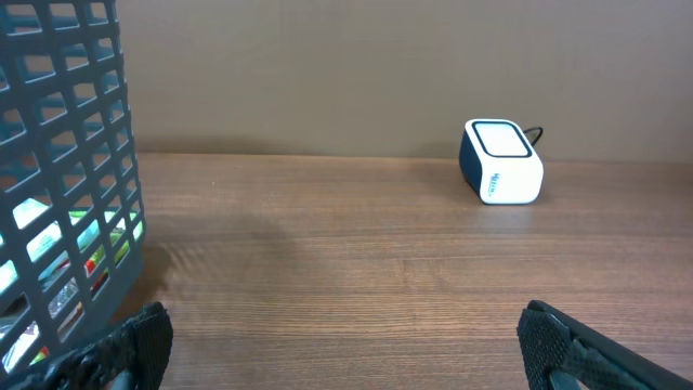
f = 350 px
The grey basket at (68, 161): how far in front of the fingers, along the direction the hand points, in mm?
139 mm.
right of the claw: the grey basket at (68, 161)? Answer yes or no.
No.
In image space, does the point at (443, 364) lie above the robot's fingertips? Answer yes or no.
No.
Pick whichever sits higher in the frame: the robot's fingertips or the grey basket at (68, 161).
The grey basket at (68, 161).
